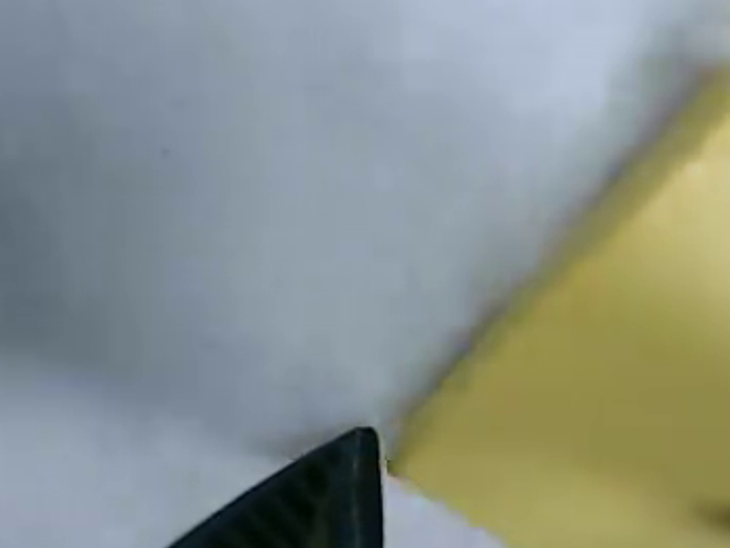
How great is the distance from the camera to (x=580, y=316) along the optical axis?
12.4 centimetres

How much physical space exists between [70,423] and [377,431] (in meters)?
0.046

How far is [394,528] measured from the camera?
0.151 metres

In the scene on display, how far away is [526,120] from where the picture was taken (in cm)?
11.2

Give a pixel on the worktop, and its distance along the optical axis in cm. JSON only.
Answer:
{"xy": [153, 76], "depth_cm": 11.4}

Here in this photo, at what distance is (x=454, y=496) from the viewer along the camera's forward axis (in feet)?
0.456

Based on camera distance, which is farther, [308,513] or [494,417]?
[494,417]

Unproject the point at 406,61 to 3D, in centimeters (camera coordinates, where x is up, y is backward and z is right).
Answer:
(2.4, -11.0, 0.5)

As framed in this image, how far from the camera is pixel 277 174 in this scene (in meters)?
0.119

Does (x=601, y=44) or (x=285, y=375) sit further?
(x=285, y=375)

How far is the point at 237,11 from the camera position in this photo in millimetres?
109

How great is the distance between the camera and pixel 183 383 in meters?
0.137

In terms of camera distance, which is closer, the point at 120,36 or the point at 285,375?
the point at 120,36

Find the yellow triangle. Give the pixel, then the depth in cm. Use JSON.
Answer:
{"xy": [657, 390], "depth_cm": 12.9}

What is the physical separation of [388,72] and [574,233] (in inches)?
1.22

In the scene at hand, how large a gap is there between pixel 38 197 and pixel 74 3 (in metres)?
0.026

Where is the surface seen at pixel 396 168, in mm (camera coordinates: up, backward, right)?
(13, -117, 4)

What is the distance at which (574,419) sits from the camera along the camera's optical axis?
0.435 ft

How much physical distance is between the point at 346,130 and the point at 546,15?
0.088 feet
